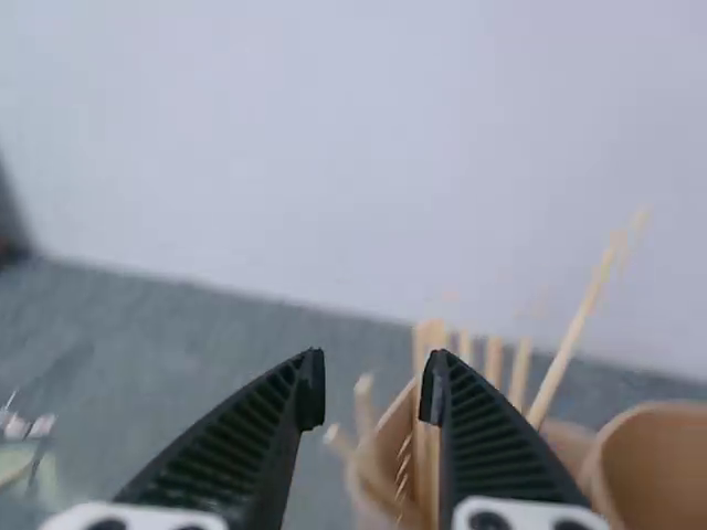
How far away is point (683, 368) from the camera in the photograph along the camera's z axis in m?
0.46

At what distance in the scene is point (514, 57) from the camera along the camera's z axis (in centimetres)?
35.2

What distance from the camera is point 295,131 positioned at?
1.399ft

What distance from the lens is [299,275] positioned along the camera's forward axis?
514 millimetres

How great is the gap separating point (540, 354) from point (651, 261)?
4.87 inches

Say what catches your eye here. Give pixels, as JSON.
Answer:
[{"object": "standing sticks", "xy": [421, 345]}]

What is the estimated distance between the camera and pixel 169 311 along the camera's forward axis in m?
0.47

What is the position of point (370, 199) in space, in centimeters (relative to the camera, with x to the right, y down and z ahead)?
(0.5, -6.0, 44.7)

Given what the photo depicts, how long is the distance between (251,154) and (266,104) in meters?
0.05

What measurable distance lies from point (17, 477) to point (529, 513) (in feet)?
1.25

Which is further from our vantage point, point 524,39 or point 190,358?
point 190,358

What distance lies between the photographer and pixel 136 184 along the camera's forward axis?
0.50 meters

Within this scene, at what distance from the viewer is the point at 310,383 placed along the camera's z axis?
0.373 feet

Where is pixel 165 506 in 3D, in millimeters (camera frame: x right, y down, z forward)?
(-29, 36, 74)

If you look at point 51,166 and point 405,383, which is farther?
point 51,166

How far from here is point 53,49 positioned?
43.3 centimetres

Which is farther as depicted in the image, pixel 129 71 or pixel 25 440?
pixel 129 71

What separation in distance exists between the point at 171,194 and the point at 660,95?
0.43 m
